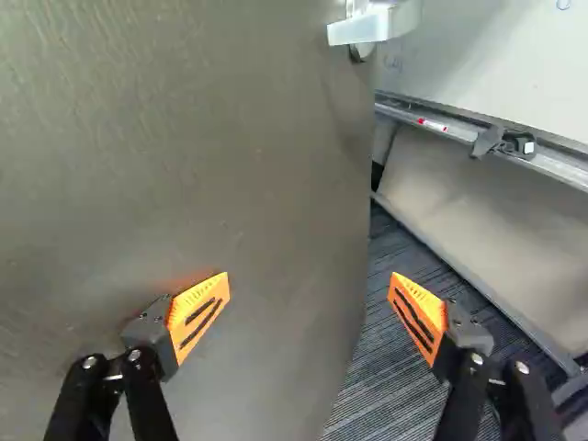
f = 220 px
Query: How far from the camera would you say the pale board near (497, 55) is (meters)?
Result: About 0.560 meters.
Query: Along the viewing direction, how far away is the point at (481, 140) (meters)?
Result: About 0.598 meters.
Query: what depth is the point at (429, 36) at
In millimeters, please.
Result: About 708 millimeters.
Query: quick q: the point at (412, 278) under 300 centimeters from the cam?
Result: Yes.
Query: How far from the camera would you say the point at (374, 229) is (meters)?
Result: About 1.369 meters.
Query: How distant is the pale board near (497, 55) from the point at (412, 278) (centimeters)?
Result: About 89.1 centimeters.
